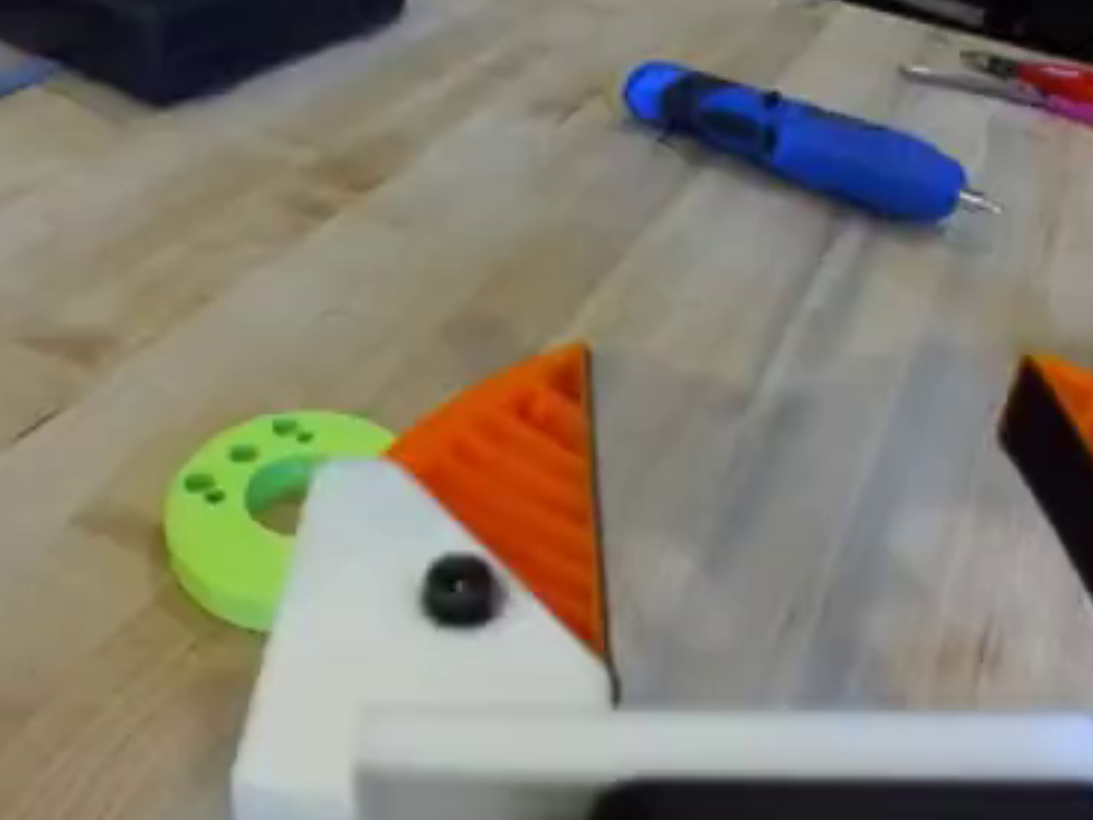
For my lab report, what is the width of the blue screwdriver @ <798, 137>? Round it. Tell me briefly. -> The real width of the blue screwdriver @ <798, 137> is roughly 0.05 metres.
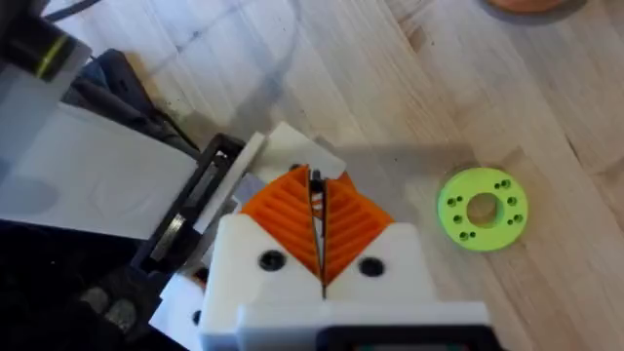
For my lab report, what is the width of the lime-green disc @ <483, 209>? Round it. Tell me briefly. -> The real width of the lime-green disc @ <483, 209> is roughly 0.09 metres.
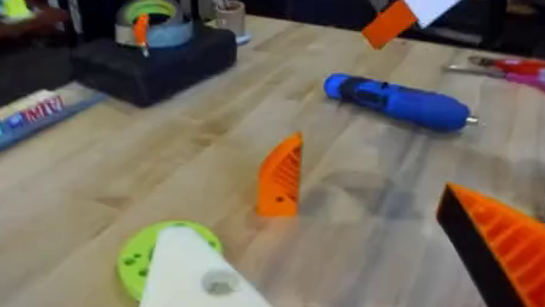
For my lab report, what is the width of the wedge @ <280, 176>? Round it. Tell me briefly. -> The real width of the wedge @ <280, 176> is roughly 0.04 metres.
